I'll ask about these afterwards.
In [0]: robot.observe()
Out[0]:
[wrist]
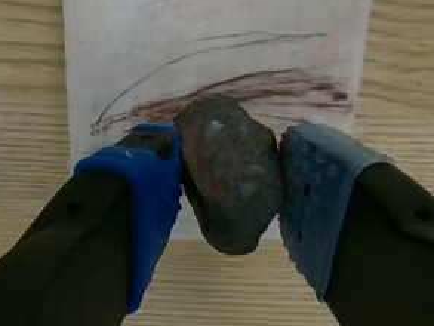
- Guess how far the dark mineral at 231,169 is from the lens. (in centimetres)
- 11.6 centimeters.
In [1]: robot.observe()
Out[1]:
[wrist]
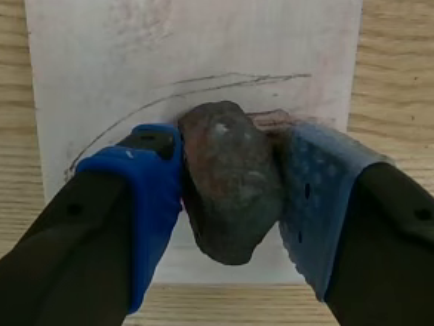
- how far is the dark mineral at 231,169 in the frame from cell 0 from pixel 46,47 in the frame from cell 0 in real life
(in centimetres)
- 4.9 centimeters.
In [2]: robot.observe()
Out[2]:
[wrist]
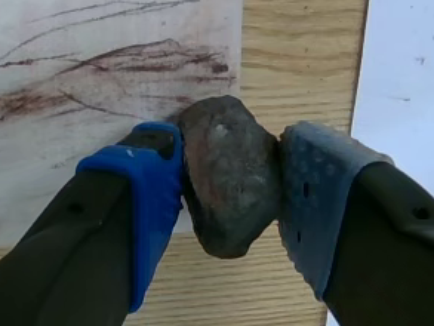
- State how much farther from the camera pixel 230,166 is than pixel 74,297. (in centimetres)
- 3.0 centimeters.
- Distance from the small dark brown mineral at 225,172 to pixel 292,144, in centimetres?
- 1.5 centimeters.
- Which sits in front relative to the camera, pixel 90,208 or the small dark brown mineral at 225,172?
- Pixel 90,208.
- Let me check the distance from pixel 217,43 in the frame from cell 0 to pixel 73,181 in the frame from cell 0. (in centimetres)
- 3.8 centimeters.
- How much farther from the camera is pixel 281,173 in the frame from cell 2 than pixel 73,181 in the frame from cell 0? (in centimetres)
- 2.4 centimeters.
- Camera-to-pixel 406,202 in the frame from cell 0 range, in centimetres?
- 9.7 centimeters.
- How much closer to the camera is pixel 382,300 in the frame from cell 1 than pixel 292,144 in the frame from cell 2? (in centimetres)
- 2.0 centimeters.
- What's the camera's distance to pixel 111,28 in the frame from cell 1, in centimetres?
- 10.0 centimeters.
